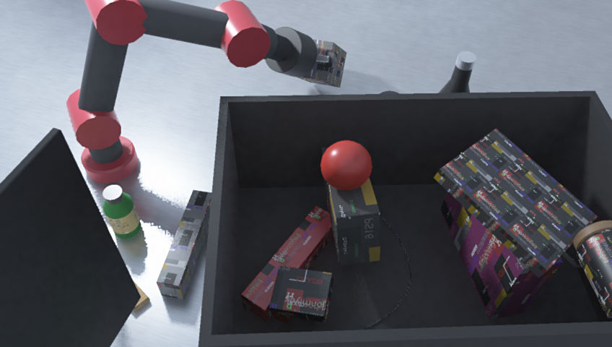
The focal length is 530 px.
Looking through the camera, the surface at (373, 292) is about 0.860 m away.
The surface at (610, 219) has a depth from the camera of 0.800 m.
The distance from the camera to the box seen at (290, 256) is 0.852 m.
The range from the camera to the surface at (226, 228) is 0.768 m.
